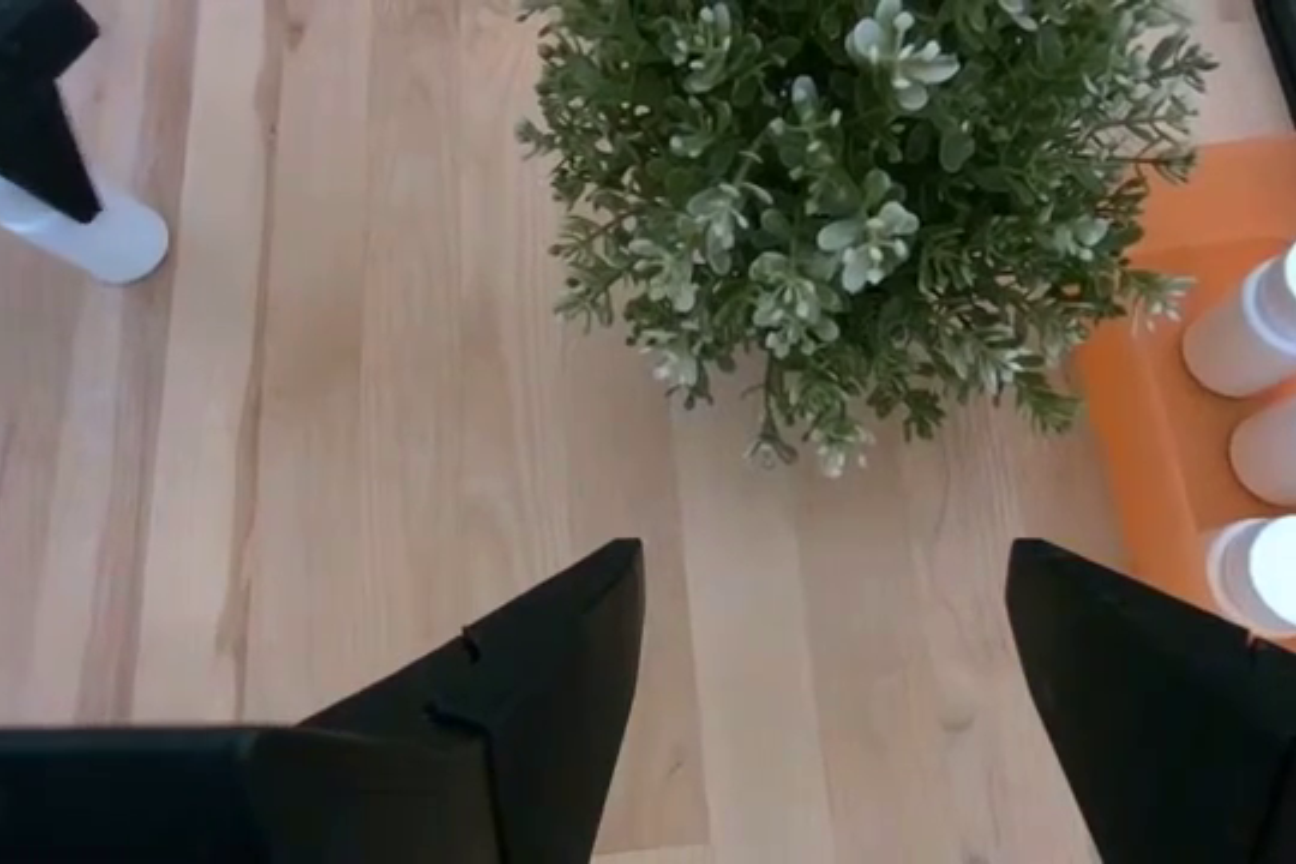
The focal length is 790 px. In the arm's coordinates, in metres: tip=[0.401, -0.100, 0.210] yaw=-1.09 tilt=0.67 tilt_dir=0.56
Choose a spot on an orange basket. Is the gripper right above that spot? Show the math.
Orange basket: at (1165, 445)
Spot straight below the gripper: (811, 648)
Offset right in the image ≈ 0.121 m
Offset up in the image ≈ 0.063 m
Image right, in the arm's axes = (cos(yaw), sin(yaw)) = (cos(-1.09), sin(-1.09)) = (0.462, -0.887)
Image up, in the arm's axes = (-sin(yaw), cos(yaw)) = (0.887, 0.462)
Move = offset right * image right + offset up * image up = 0.121 * (0.462, -0.887) + 0.063 * (0.887, 0.462) = (0.112, -0.078) m
New position = tip + move = (0.401, -0.100) + (0.112, -0.078) = (0.513, -0.178) m
Length of the move = sqrt(0.112^2 + (-0.078)^2) = 0.136 m
Lined up (within 0.02 m)? 0.136 >= 0.02, so no
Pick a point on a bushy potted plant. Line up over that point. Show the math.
Bushy potted plant: at (865, 169)
Spot straight below the gripper: (811, 648)
Offset right in the image ≈ 0.012 m
Offset up in the image ≈ 0.090 m
Image right, in the arm's axes = (cos(yaw), sin(yaw)) = (cos(-1.09), sin(-1.09)) = (0.462, -0.887)
Image up, in the arm's axes = (-sin(yaw), cos(yaw)) = (0.887, 0.462)
Move = offset right * image right + offset up * image up = 0.012 * (0.462, -0.887) + 0.090 * (0.887, 0.462) = (0.085, 0.031) m
New position = tip + move = (0.401, -0.100) + (0.085, 0.031) = (0.486, -0.069) m
Length of the move = sqrt(0.085^2 + 0.031^2) = 0.090 m
Lined up before the move (within 0.02 m)? 0.090 >= 0.02, so no
